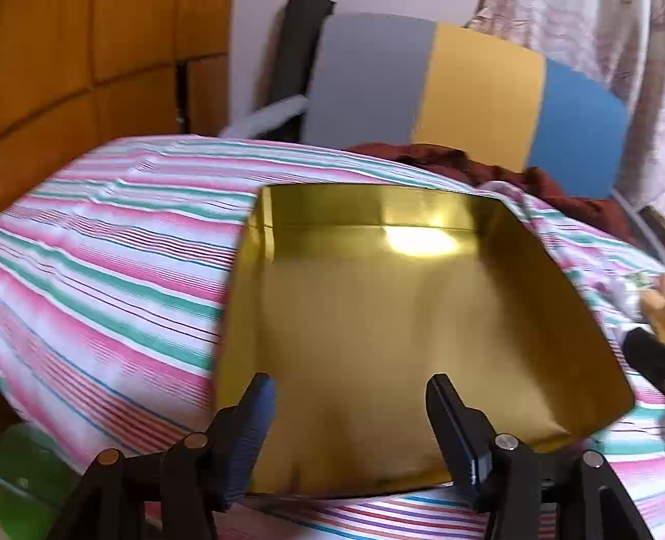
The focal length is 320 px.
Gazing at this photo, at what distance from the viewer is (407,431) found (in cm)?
17.5

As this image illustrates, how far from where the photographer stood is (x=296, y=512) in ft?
0.44

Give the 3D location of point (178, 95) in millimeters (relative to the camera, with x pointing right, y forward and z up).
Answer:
(-584, 961, 664)

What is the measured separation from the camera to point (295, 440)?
16.9cm

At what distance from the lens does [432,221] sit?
0.35 meters

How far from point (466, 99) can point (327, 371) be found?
95.9 cm

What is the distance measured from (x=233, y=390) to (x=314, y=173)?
1.176 feet

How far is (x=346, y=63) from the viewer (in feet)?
2.91

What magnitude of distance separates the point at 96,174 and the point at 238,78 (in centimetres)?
106.1

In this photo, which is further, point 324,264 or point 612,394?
point 324,264

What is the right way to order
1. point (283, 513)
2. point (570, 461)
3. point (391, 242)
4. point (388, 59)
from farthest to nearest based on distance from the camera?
1. point (388, 59)
2. point (391, 242)
3. point (283, 513)
4. point (570, 461)

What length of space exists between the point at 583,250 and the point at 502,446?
47.4cm

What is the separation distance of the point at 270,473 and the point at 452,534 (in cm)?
11.2

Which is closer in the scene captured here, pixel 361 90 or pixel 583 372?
pixel 583 372

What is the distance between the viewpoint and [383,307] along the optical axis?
256mm

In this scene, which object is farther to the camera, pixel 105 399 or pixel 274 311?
pixel 274 311

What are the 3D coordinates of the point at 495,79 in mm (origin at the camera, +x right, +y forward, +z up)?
(496, 769, 611)

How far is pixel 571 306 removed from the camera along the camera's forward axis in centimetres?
21.7

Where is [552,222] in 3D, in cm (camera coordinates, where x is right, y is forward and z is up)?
(35.9, 42.7, 8.5)

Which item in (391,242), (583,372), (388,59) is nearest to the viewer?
(583,372)

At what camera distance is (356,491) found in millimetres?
146

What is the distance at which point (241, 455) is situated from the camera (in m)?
0.07

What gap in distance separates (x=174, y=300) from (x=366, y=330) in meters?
0.17
